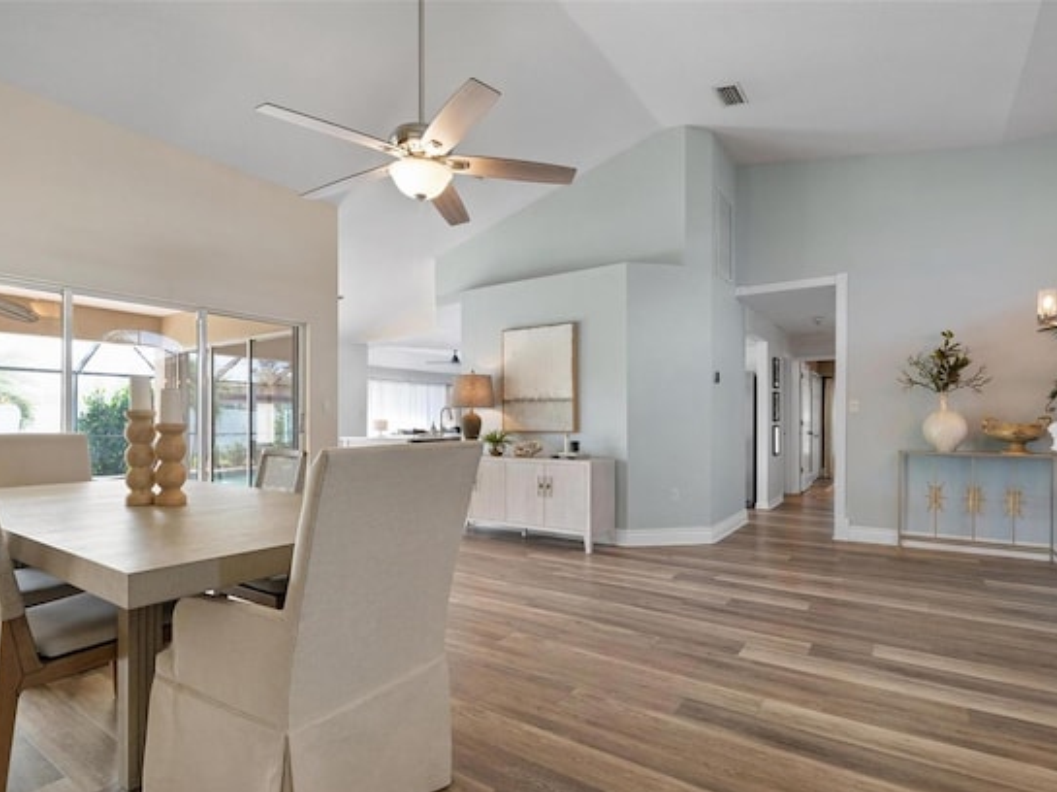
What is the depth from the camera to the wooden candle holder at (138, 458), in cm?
213.7
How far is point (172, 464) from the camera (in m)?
2.11
